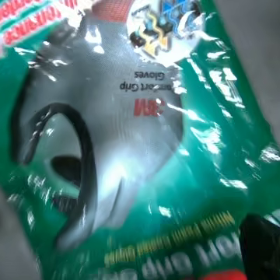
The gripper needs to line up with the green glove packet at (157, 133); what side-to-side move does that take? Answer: 2 centimetres right
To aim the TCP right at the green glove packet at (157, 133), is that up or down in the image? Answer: up
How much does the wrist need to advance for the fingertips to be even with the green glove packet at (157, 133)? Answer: 3 centimetres
